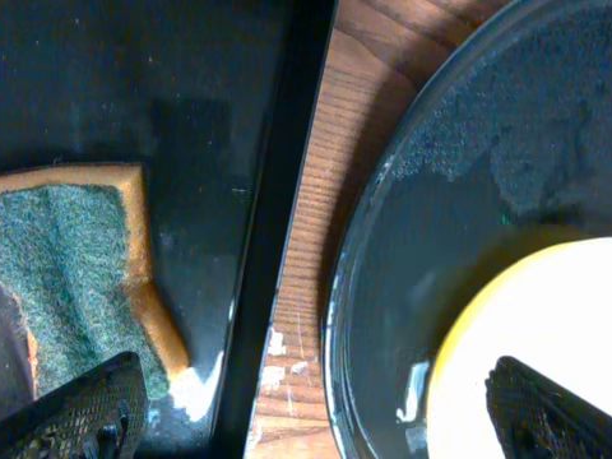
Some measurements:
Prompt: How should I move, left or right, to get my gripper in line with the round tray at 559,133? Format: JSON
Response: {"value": "right"}

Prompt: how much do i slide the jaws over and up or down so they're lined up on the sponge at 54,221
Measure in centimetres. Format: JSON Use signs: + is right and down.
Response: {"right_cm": -9.0, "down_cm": -1.2}

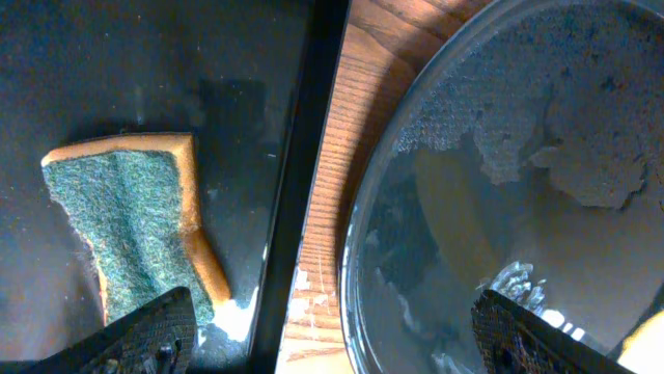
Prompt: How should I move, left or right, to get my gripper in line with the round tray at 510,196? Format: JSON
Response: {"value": "right"}

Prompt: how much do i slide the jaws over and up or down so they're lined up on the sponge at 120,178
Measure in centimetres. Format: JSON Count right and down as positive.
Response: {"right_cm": -9.0, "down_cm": -1.3}

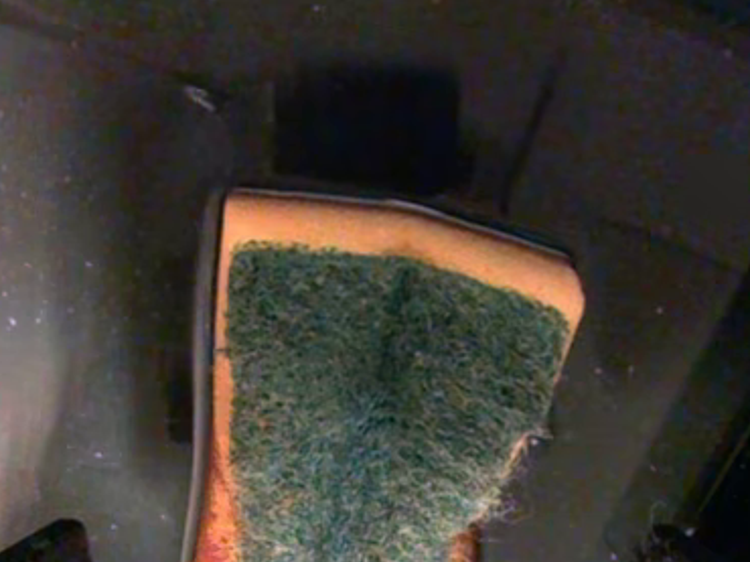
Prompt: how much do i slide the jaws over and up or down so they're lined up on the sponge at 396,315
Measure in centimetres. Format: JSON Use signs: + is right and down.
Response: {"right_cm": 0.6, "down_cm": -2.9}

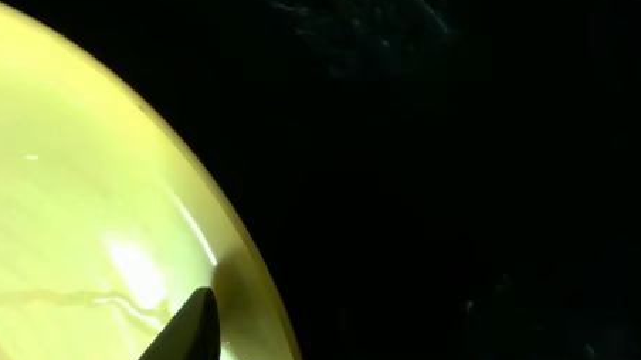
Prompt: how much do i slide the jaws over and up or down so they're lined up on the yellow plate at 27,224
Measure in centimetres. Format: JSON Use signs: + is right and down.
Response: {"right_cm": -5.4, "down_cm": -1.2}

